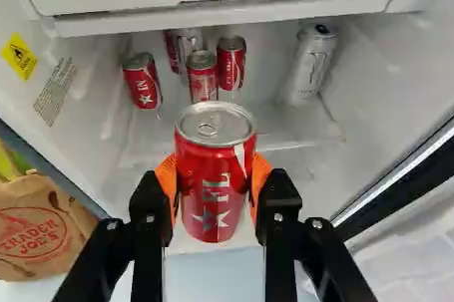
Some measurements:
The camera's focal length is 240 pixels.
Operator: Along whichever side is longest, how long is the silver can?
Robot: 15.7cm
Operator: In the real world, how wide is the silver can?
Robot: 6.3cm
Operator: Quick one: depth of the paper bag?
Robot: 53.9cm
